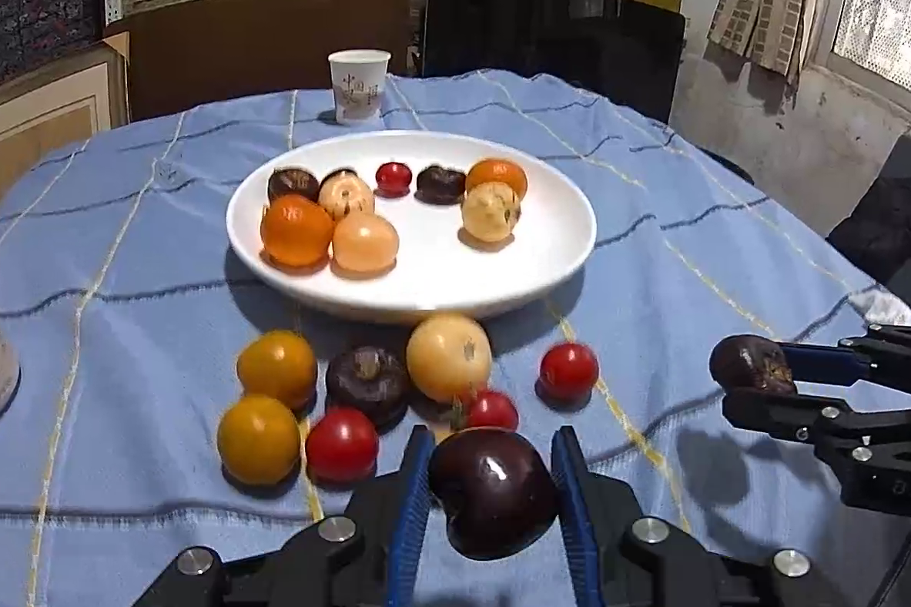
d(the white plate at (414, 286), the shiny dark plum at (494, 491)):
20 cm.
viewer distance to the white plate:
28 cm.
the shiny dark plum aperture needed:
3 cm.
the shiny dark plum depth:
10 cm.
